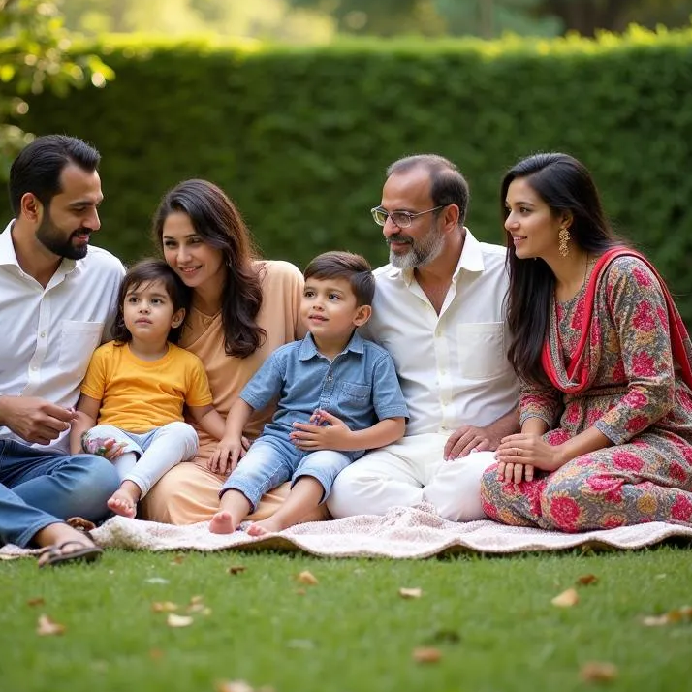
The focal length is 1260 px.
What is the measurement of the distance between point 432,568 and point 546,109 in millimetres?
9465

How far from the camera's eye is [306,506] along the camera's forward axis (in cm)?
485

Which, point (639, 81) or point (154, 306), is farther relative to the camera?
point (639, 81)

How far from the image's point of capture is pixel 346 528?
4.80 metres

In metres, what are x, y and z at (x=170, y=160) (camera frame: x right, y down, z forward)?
(-1.81, -1.91, 12.89)

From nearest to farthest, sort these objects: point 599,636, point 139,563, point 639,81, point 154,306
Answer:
point 599,636 → point 139,563 → point 154,306 → point 639,81

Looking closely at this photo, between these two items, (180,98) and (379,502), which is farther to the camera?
(180,98)

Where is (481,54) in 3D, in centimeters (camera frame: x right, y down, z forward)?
(139, -299, 1292)

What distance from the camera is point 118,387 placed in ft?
16.9

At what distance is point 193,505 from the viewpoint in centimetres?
490

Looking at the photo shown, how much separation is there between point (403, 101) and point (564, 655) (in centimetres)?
1028

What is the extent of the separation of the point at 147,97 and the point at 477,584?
985cm

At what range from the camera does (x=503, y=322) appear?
5247mm

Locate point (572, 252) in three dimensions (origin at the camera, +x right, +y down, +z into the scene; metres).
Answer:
(0.88, -0.36, 4.94)

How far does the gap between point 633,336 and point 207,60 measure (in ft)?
29.5

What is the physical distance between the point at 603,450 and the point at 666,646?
5.20 ft

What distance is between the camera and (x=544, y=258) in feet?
16.2

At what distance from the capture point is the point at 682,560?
4.22 m

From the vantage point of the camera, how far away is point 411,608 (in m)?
3.58

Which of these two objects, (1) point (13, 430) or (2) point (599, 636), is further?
(1) point (13, 430)

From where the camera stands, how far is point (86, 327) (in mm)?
5128

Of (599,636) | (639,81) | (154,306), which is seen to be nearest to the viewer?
(599,636)

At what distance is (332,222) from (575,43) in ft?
10.4
